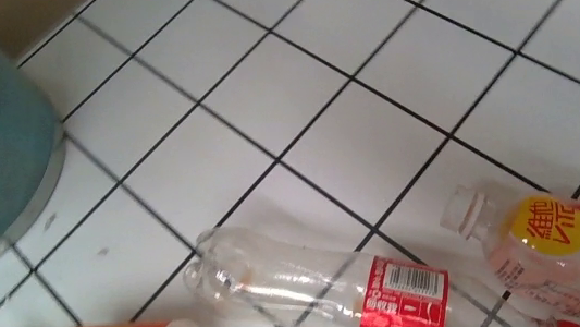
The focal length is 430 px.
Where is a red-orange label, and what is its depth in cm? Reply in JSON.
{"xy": [403, 318], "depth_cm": 24.0}
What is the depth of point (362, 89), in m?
0.373
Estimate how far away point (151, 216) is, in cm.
35.8
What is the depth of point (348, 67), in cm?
38.4
